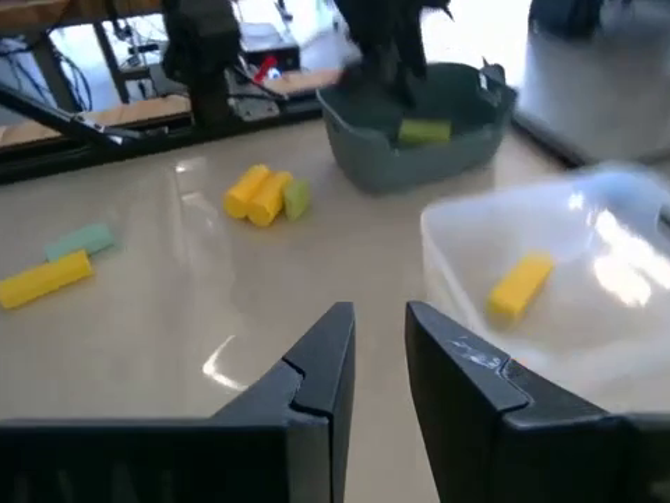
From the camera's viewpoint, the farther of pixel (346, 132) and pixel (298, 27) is pixel (298, 27).
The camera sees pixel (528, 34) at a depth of 3083 mm.
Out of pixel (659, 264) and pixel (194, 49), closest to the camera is pixel (659, 264).
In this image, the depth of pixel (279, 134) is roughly 605 mm.
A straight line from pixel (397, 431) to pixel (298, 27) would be 3482 mm long.
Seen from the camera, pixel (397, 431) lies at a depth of 297 mm.
